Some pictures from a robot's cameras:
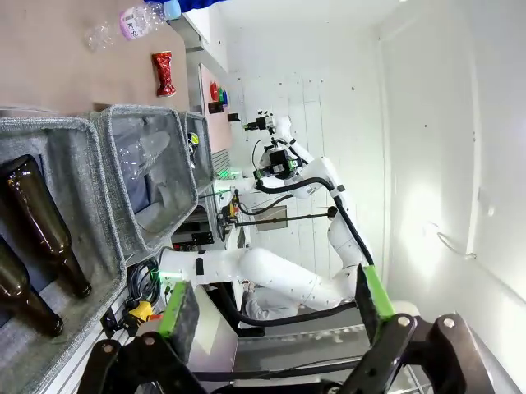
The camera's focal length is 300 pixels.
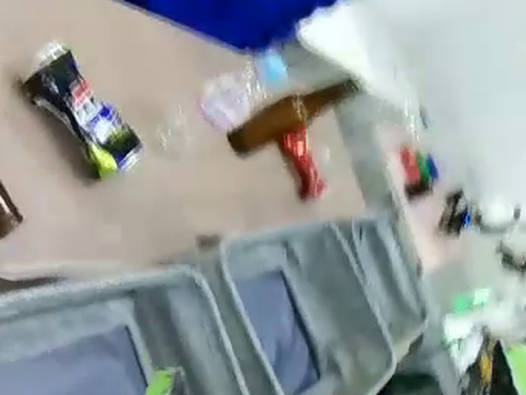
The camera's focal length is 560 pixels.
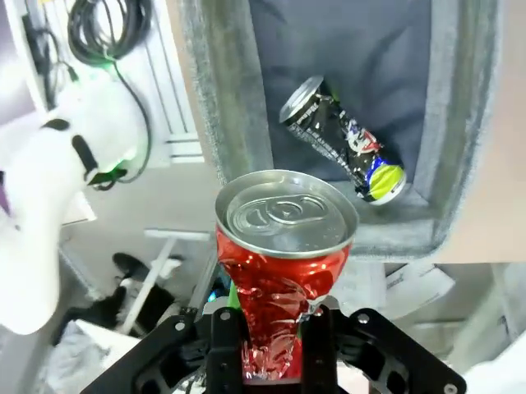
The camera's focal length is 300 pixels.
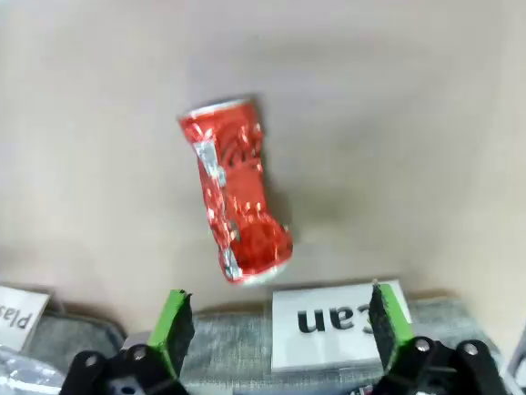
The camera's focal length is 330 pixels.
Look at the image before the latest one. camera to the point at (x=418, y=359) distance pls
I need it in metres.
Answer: Roughly 0.08 metres from the viewpoint.
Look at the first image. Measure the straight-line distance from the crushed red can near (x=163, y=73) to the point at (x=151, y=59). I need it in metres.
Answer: I get 0.05 metres.
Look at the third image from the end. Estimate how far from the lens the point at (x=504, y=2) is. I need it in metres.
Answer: It's 3.25 metres away.
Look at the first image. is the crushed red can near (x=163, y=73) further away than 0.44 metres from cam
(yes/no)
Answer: Yes.
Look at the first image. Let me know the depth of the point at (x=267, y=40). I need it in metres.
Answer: Around 3.18 metres.
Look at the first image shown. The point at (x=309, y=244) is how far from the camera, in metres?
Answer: 3.81 metres from the camera.
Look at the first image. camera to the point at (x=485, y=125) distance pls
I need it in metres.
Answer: I'd say 1.69 metres.
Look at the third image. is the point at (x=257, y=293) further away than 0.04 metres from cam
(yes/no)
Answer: Yes.
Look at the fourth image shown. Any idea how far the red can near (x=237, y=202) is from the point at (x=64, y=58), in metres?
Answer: Straight line: 0.20 metres.
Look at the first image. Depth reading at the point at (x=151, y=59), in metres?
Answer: That's 0.69 metres.
